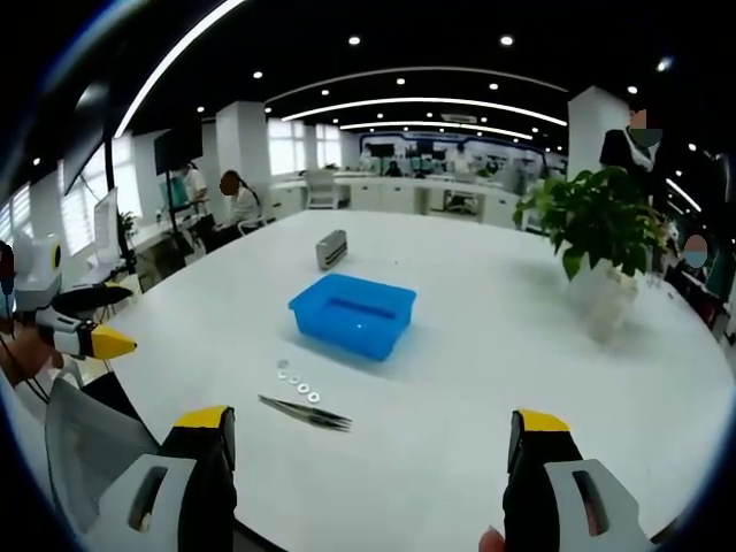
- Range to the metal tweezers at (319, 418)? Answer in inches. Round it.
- 10 inches
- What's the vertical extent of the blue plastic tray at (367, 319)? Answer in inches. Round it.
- 2 inches
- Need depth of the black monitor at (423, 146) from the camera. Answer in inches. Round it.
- 190 inches
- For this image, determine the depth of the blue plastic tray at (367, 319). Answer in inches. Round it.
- 16 inches
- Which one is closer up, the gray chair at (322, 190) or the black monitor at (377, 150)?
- The gray chair
